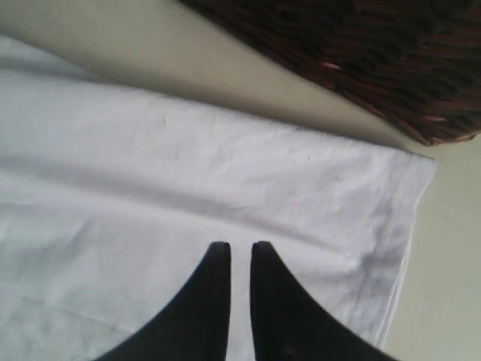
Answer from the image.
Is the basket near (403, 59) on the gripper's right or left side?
Right

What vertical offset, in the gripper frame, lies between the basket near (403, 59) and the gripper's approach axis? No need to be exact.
Up: 0.05 meters

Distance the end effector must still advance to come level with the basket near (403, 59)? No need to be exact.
~0.11 meters

